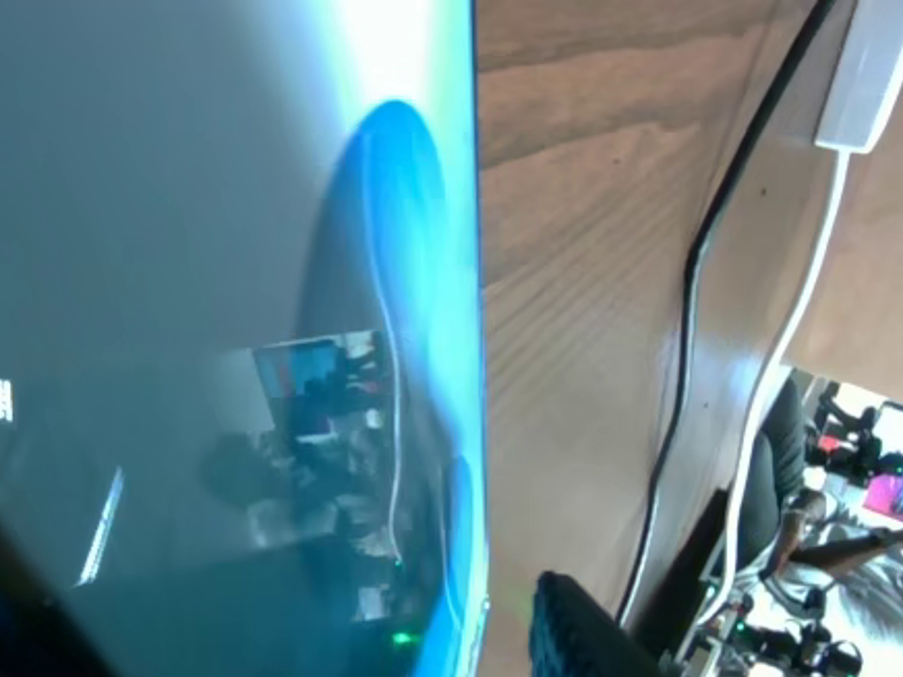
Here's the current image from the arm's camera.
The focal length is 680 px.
What is the two-direction offset between the gripper axis and the white plug at (883,38)? (in metres) A rough figure will do.
0.21 meters right; 0.08 meters up.
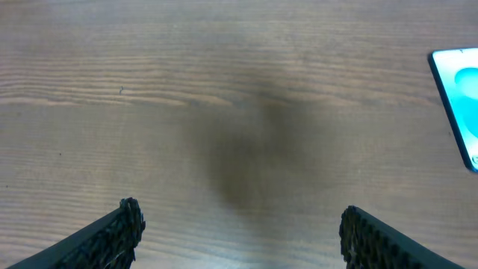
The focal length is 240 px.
What is the two-direction offset between the gripper axis and the phone at (453,63)? (in metres) A rough figure will do.
0.27 meters right; 0.02 meters up.
